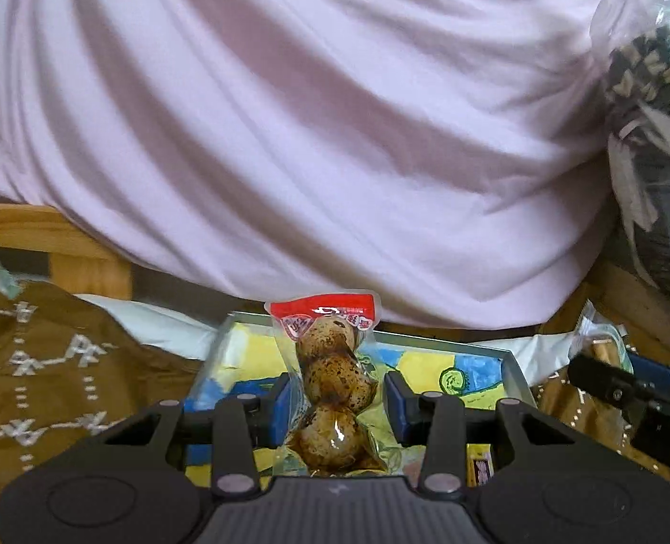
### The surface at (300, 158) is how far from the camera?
approximately 0.352 m

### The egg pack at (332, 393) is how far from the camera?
approximately 0.137 m

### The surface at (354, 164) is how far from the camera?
approximately 0.385 m

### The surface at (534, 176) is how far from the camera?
approximately 0.425 m

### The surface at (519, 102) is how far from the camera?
approximately 0.412 m

